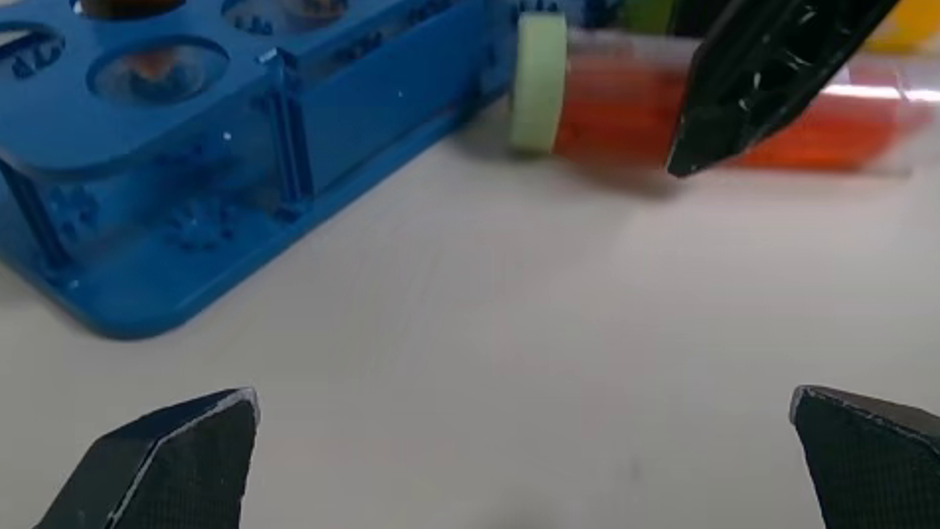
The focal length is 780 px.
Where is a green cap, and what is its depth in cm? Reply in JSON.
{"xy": [544, 32], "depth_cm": 19.9}
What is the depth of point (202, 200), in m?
0.194
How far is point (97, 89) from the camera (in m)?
0.168
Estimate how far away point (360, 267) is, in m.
0.189
